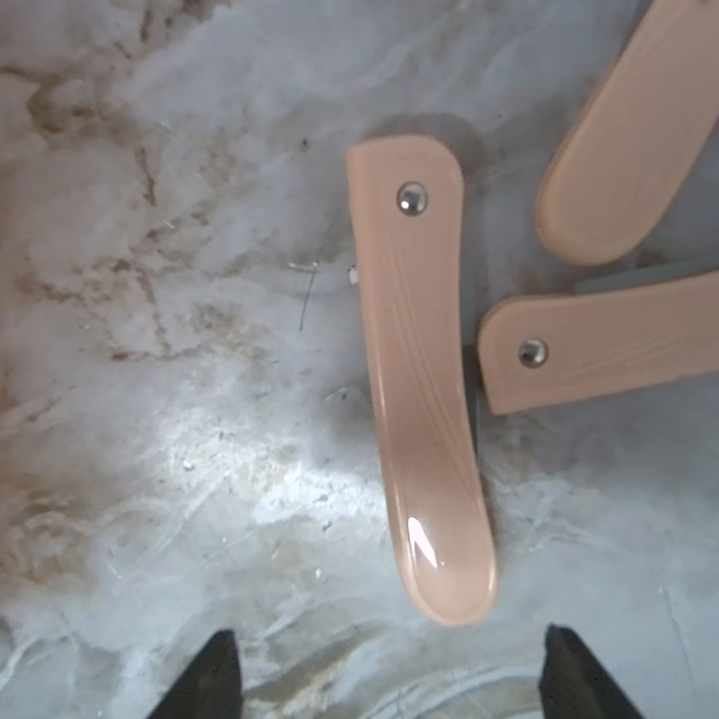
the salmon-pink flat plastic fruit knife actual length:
99 millimetres
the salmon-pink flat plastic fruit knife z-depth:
111 millimetres
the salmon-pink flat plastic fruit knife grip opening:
19 millimetres
